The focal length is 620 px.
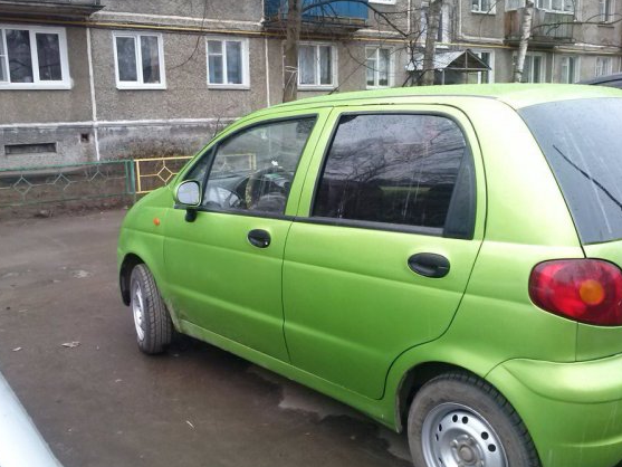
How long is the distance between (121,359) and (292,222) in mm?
2050

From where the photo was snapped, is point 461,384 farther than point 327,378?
No

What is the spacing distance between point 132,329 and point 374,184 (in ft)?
10.0

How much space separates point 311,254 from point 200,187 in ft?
3.82

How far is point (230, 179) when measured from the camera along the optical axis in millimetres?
3797

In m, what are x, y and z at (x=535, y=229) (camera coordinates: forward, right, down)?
(2.25, 0.80, -0.01)

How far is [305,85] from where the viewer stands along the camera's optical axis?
21.2 metres

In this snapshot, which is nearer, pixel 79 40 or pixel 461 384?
pixel 461 384

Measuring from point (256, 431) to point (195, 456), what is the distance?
376 millimetres

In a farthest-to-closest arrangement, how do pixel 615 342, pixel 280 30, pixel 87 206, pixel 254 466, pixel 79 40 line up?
pixel 280 30, pixel 79 40, pixel 87 206, pixel 254 466, pixel 615 342

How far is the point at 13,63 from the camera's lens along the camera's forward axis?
16227 millimetres

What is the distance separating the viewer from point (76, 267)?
24.3ft

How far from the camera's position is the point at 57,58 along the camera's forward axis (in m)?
16.7

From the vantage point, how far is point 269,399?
147 inches

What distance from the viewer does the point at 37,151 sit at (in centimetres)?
1657

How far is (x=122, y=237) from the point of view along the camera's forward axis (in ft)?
15.3

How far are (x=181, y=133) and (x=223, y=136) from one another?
15407 millimetres

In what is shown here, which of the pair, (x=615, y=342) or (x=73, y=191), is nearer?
(x=615, y=342)

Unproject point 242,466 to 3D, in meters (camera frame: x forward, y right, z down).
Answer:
(3.02, -0.33, 1.14)

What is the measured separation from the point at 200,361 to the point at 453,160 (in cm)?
254

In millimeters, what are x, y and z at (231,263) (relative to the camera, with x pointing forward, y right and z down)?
(3455, -441, 165)

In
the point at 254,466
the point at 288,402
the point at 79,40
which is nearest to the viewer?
the point at 254,466

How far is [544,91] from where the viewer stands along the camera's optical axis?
8.77 feet
